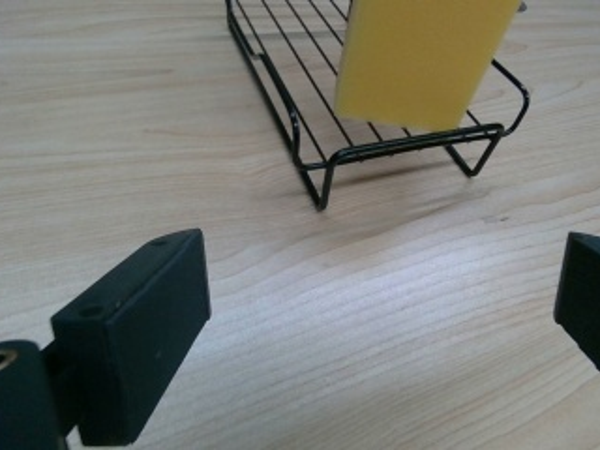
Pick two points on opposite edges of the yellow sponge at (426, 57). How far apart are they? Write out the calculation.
True span ≈ 6.8 cm
Edges: (346, 45), (487, 67)
Span in the image = √((487 - 346)² + (67 - 45)²) = 143 px
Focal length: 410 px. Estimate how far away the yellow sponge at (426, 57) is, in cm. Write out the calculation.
Distance = focal length · true span / span in the image = 410 · 6.8 / 143 = 19.5 cm
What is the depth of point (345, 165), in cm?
25.0
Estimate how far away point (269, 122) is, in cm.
26.0
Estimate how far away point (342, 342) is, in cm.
18.3
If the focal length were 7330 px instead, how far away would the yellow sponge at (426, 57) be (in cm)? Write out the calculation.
Distance = focal length · true span / span in the image = 7330 · 6.8 / 143 = 348.6 cm
